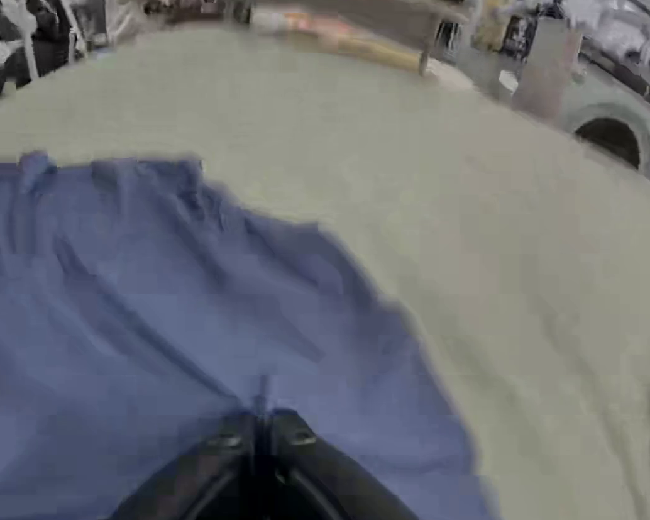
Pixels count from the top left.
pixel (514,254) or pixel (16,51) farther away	pixel (16,51)
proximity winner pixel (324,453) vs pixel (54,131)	pixel (324,453)
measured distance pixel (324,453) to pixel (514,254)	33.6 cm
